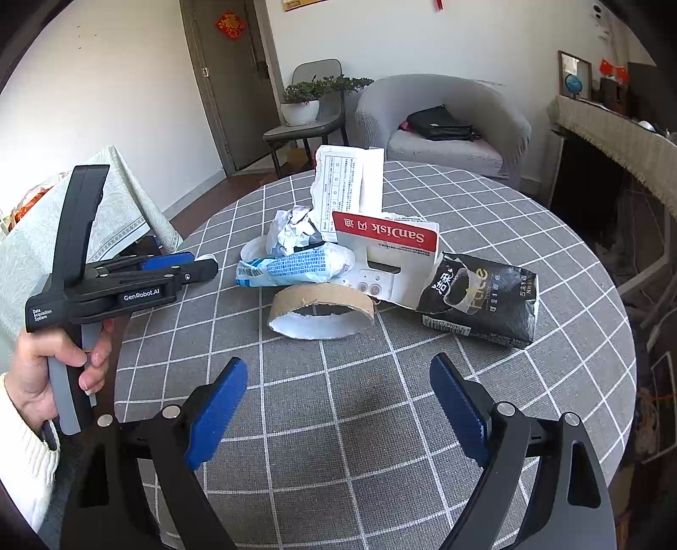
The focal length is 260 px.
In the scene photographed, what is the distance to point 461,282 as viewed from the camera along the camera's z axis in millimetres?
145

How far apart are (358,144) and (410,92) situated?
1.768 feet

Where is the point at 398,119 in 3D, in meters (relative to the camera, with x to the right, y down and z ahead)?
(0.313, -0.854, 1.116)

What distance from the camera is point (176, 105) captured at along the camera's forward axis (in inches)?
56.91

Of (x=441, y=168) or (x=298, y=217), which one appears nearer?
(x=298, y=217)

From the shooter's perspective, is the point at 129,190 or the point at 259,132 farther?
the point at 259,132

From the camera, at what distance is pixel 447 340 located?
0.485 ft

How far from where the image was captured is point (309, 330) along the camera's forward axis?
16.5 centimetres

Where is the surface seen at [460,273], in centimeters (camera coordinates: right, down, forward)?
(7.6, -0.7, 14.8)

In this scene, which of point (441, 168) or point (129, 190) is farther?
point (129, 190)

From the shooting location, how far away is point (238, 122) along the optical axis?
6.703 ft

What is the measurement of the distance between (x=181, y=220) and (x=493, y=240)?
6.822ft

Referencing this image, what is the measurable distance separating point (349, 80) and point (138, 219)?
1251 millimetres

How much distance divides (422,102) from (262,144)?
1880 mm

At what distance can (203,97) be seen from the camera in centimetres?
163.3

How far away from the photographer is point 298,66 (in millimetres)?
1237

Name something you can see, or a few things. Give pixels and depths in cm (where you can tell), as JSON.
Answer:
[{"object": "cardboard ring", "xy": [322, 311]}, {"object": "bench", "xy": [372, 406], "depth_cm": 12.8}, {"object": "worktop", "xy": [528, 401], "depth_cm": 10.7}]

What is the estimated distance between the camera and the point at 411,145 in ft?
2.96
